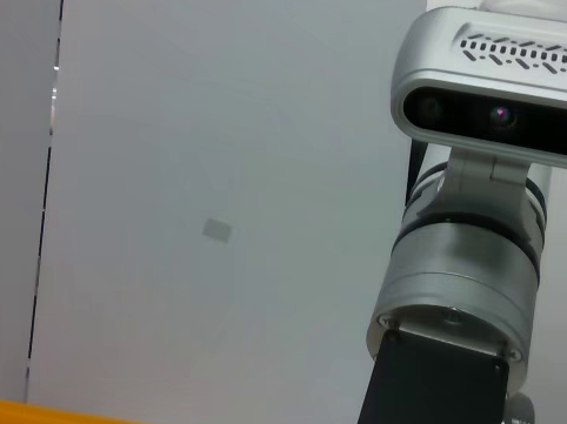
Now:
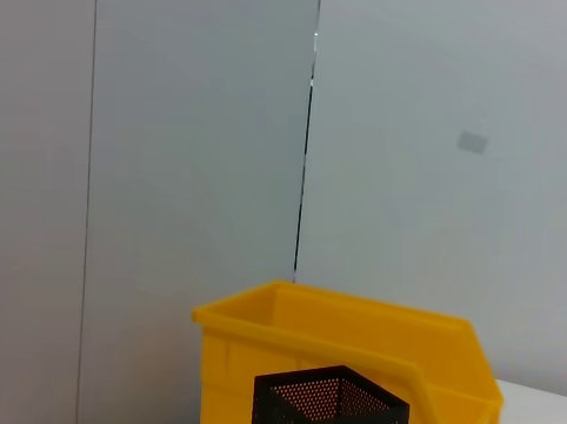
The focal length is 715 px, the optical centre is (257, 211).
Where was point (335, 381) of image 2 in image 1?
out of view
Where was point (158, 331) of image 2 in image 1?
out of view
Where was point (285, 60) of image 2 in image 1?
[14, 140]
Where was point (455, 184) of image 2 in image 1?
[201, 273]
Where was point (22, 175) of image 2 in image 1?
out of view
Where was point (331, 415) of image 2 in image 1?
out of view
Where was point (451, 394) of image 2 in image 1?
out of view
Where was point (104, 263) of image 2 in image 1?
out of view
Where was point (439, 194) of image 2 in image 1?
[185, 283]
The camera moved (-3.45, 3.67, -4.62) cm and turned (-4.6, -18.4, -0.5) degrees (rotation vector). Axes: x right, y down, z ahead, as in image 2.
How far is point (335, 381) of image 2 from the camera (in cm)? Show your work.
Match in image 1: out of view, so can't triangulate
Estimated depth ≈ 48.7 cm
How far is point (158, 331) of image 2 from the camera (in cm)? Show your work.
Match in image 1: out of view, so can't triangulate
Estimated depth ≈ 64.6 cm
